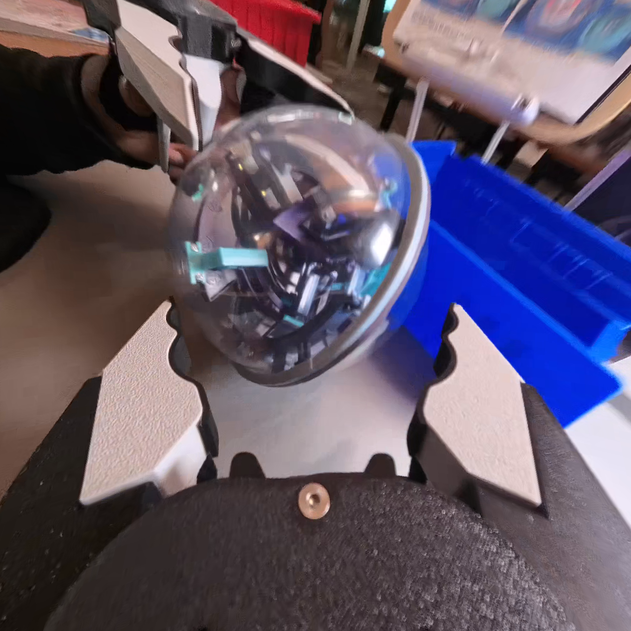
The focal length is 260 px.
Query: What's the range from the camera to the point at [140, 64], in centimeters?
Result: Its depth is about 11.0 centimeters.
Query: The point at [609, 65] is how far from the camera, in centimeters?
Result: 26.6 centimeters, roughly.
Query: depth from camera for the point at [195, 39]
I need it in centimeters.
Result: Depth: 16.1 centimeters.
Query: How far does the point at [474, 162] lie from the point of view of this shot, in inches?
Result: 13.5 inches or so.
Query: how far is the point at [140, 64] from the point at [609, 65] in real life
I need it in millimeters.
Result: Roughly 427 millimeters.
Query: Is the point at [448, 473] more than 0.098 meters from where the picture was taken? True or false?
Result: false
